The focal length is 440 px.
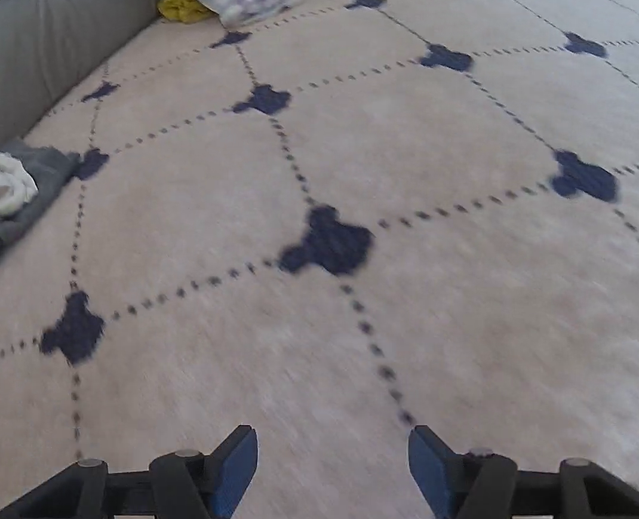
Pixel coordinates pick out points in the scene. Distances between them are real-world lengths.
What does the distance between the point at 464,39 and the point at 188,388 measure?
50.0 cm

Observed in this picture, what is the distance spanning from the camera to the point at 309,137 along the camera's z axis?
15.78 inches

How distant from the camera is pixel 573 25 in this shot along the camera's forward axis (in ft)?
1.660

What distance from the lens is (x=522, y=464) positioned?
0.200m

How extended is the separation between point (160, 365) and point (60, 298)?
0.455 feet

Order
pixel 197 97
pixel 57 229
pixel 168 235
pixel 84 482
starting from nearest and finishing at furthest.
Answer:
pixel 84 482 → pixel 168 235 → pixel 57 229 → pixel 197 97

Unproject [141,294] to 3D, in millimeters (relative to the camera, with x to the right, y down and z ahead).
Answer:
(-138, 24, 323)

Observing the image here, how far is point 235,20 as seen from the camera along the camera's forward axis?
63.1cm

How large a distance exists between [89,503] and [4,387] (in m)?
0.324

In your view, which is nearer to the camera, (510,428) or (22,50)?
(510,428)

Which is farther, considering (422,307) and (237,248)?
(237,248)

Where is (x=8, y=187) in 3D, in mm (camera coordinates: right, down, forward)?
(-336, -92, 394)

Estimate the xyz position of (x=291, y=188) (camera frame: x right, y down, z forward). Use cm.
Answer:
(-2.3, -5.8, 36.0)

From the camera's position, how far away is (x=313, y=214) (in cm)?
33.6

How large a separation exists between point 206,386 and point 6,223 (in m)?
0.321

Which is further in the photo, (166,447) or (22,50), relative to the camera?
(22,50)

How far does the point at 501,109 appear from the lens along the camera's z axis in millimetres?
388

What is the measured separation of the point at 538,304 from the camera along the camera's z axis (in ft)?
0.839

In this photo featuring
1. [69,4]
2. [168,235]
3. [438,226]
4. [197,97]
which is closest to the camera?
[438,226]

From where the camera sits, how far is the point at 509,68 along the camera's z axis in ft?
1.436

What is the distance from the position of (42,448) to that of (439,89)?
47.7 centimetres

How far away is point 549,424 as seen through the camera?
0.210m

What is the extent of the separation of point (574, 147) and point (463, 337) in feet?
0.743
